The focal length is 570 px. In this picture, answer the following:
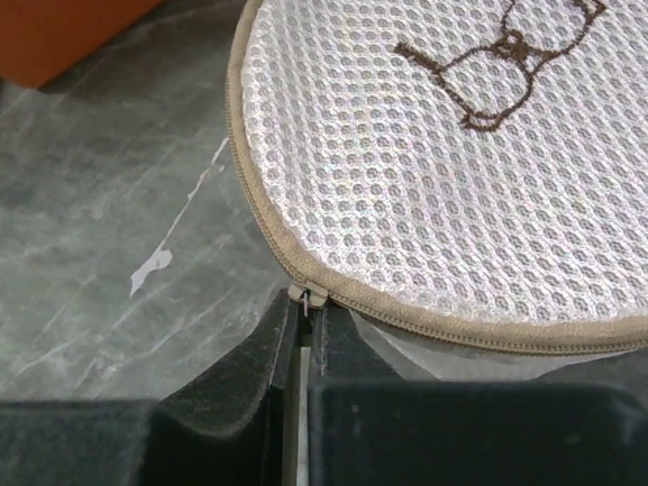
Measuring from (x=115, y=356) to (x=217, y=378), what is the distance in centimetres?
25.5

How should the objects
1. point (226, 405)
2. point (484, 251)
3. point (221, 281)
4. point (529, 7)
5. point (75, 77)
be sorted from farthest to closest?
point (75, 77)
point (221, 281)
point (529, 7)
point (484, 251)
point (226, 405)

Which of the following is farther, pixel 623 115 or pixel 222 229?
pixel 222 229

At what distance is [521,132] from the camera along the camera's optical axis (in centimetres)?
14.0

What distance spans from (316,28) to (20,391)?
281 mm

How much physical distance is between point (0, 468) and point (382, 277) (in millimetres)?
102

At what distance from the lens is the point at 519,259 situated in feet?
0.422

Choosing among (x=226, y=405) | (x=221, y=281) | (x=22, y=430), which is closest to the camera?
(x=22, y=430)

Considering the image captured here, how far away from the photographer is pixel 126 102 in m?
0.382

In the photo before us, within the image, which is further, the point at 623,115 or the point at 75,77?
the point at 75,77

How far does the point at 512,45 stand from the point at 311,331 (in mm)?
95

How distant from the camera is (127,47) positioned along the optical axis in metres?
0.399

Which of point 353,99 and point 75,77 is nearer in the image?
point 353,99

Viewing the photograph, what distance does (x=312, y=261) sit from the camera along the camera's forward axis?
0.130 metres

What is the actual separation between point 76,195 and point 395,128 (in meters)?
0.283

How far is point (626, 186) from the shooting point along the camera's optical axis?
0.132 m

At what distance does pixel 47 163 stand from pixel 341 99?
0.299m

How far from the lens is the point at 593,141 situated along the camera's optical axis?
136 mm

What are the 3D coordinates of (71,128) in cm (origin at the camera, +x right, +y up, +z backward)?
(-17.2, 7.8, -38.7)

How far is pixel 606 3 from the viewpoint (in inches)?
5.84

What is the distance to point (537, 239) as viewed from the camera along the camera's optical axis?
12.9 cm

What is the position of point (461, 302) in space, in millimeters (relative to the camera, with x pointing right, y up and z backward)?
(30, -13, -124)

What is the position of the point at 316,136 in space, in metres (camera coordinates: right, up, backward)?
(-0.002, 0.027, -0.145)
